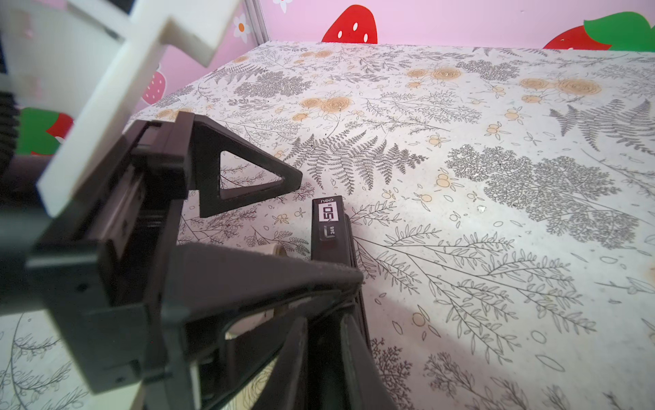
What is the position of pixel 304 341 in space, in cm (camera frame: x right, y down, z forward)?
(-0.7, 4.6, 8.0)

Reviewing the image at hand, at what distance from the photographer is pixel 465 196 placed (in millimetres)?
196

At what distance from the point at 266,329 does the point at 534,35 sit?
0.54 metres

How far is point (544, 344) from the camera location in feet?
0.41

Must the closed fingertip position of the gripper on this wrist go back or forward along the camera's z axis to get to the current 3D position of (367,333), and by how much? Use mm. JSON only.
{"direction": "forward", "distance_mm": 38}

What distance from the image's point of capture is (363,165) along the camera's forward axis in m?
0.24

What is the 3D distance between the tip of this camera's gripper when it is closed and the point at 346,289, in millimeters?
18

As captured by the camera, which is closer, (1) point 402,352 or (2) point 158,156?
(2) point 158,156

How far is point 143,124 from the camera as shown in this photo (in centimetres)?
11.9

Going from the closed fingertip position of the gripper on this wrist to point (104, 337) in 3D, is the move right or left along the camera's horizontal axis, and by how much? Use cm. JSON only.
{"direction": "left", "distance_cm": 6.5}

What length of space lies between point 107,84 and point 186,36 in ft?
0.08

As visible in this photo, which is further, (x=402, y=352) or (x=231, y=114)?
(x=231, y=114)

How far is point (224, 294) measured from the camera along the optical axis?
0.06 m

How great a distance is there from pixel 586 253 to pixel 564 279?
2.8 centimetres

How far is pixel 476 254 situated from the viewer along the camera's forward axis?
0.16 m

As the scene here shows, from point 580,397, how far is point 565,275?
6.3cm

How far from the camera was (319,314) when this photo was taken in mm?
101

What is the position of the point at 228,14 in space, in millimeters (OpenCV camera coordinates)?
(-29, -54, 71)

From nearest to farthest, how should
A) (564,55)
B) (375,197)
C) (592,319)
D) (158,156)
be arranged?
(158,156)
(592,319)
(375,197)
(564,55)

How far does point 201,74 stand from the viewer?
22.69 inches

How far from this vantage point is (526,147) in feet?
0.73

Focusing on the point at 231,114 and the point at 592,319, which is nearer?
the point at 592,319

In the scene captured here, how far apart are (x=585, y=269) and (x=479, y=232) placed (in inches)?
2.32

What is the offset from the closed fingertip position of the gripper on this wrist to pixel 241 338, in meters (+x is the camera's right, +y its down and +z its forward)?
(-0.033, 0.003, 0.000)

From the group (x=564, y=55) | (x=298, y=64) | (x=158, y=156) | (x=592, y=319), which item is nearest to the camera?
(x=158, y=156)

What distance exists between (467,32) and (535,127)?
27.6 cm

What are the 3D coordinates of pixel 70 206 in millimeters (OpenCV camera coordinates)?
(-72, 2, 65)
